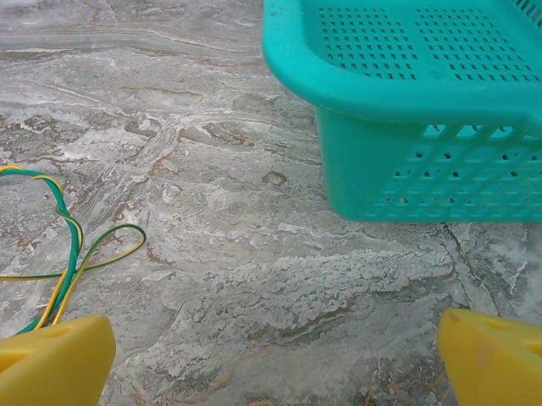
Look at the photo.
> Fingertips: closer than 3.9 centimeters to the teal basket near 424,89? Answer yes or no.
no
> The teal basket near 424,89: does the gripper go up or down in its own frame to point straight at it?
up
